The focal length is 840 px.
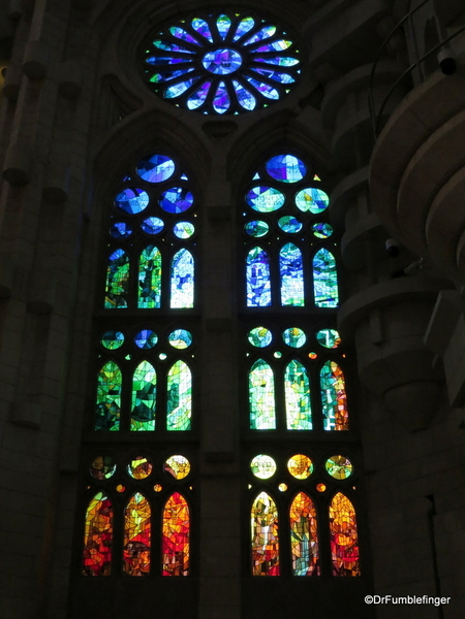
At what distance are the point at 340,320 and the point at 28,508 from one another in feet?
15.8

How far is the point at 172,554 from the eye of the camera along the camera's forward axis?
11.1m

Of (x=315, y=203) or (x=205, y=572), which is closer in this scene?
(x=205, y=572)

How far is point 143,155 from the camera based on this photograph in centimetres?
1462

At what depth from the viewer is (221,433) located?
1140 cm

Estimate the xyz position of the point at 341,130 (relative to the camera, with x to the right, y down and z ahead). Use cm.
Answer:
(166, -273, 1285)

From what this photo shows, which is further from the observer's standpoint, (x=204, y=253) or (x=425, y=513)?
(x=204, y=253)

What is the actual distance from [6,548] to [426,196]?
6283 millimetres

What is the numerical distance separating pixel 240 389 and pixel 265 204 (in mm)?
3476

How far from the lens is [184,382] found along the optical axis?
12.4m

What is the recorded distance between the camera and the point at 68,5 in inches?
579

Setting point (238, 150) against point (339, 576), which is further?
point (238, 150)

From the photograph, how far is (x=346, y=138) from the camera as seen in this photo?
12859mm

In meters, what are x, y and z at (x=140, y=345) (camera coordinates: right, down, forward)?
(-1.39, 0.54, 12.72)

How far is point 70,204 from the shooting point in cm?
1265

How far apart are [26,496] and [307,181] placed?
7058 mm

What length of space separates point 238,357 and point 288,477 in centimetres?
192

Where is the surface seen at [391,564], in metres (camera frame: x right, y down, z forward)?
(2.01, 3.24, 10.70)

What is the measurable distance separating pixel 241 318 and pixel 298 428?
1.94 meters

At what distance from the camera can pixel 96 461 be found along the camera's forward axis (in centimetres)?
1175

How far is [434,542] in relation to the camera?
34.1ft
